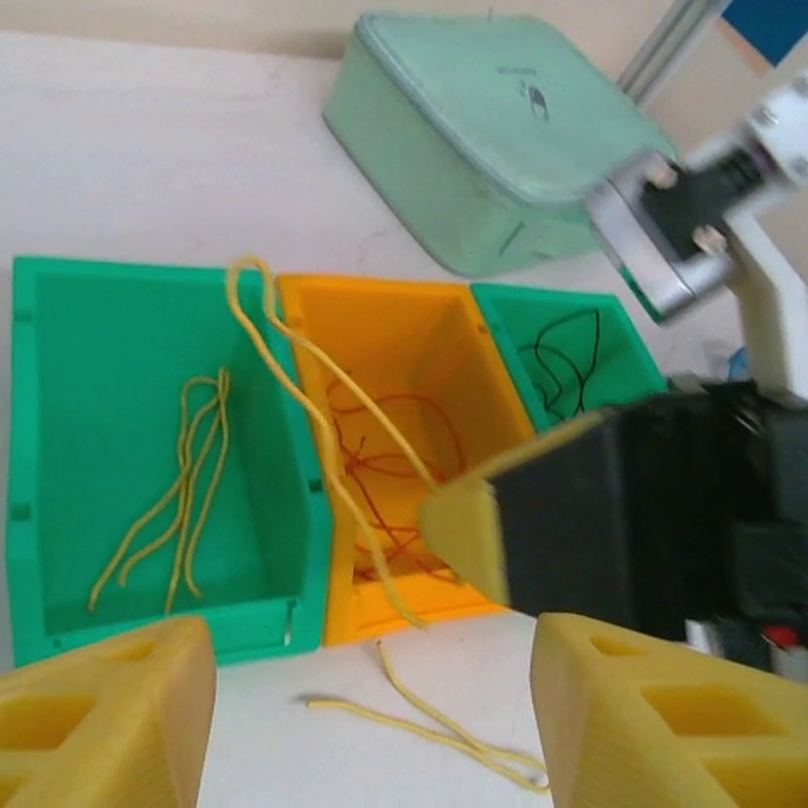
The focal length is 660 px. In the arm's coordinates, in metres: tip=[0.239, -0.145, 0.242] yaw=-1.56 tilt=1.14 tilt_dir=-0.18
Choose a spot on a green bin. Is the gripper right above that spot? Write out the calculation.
Green bin: pixel (32, 472)
Where the gripper would land: below the picture
Gap right in the picture ~ -0.074 m
Gap up in the picture ~ 0.098 m
Picture right, in the arm's axes = (cos(yaw), sin(yaw)) = (cos(-1.56), sin(-1.56)) = (0.011, -1.000)
Picture up, in the arm's axes = (-sin(yaw), cos(yaw)) = (1.000, 0.011)
Move = gap right * picture right + gap up * picture up = -0.074 * (0.011, -1.000) + 0.098 * (1.000, 0.011) = (0.097, 0.075) m
Target = tip + move = (0.239, -0.145) + (0.097, 0.075) = (0.336, -0.070) m
Length of the move = sqrt(0.097**2 + 0.075**2) = 0.123 m
Lined up (within 0.02 m)? 0.123 >= 0.02, so no
